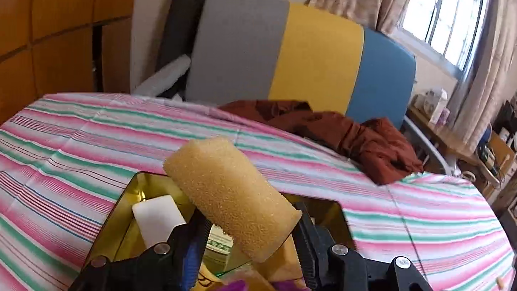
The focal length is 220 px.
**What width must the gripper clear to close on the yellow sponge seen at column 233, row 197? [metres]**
~0.03 metres

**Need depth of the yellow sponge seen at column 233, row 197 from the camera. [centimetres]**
~9 centimetres

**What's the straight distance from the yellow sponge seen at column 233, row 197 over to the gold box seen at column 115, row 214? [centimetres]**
~19 centimetres

